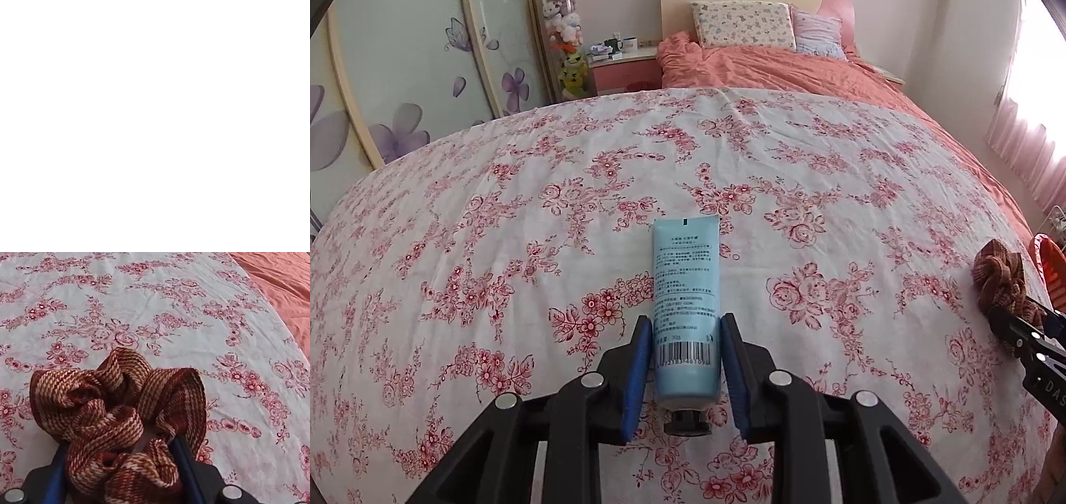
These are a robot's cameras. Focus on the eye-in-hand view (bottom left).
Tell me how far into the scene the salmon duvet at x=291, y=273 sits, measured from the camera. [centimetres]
Roughly 98.1 centimetres
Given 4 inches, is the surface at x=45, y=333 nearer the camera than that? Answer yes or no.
No
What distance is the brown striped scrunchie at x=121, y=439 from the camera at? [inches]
Roughly 4.0 inches
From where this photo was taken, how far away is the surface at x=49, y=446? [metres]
Roughly 0.123 metres
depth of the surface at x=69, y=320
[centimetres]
Roughly 19.3 centimetres
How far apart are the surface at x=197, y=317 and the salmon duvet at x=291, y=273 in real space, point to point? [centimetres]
Roughly 106.8 centimetres
